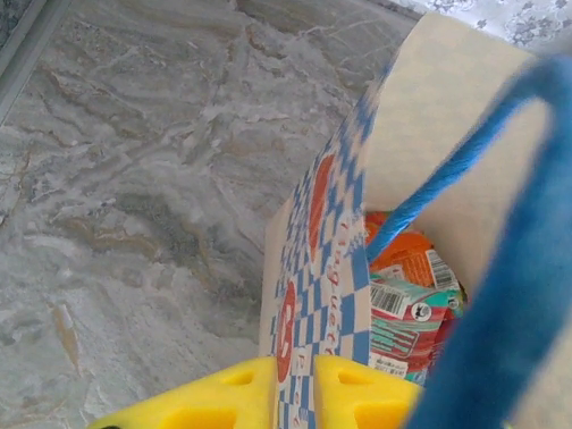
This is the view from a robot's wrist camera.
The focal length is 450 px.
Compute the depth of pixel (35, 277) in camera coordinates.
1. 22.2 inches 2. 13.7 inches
2
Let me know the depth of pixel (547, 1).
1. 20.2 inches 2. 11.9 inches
1
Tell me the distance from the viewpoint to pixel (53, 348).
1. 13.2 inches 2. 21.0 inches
1
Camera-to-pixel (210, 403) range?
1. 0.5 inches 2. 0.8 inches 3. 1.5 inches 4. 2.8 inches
4
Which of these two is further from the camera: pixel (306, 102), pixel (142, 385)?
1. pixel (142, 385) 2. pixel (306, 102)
2
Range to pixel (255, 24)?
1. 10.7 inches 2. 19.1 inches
2
